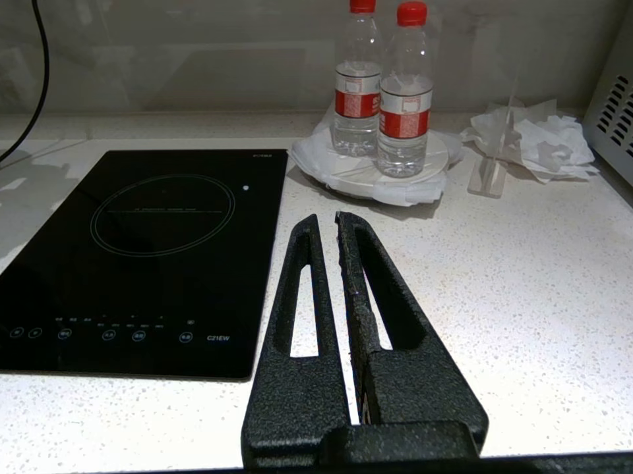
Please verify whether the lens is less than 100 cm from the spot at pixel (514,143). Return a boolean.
true
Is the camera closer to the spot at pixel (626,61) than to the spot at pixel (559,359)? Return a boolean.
false
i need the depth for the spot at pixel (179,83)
69.8 cm
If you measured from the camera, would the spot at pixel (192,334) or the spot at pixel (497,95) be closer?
the spot at pixel (192,334)
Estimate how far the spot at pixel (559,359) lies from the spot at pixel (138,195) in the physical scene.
54.0 cm
